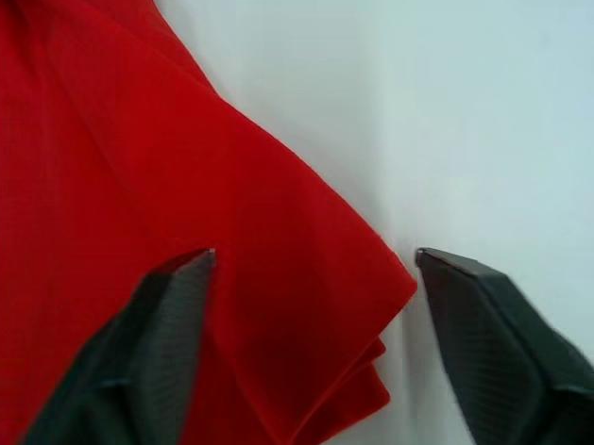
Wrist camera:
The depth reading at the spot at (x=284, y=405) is 9.3cm.
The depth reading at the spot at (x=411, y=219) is 11.4cm.
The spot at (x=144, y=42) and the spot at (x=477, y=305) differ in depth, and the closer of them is the spot at (x=477, y=305).
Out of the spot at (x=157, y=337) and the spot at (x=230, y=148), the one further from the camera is the spot at (x=230, y=148).
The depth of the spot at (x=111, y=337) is 6.3cm.
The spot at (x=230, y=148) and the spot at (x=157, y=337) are 6.7cm apart.
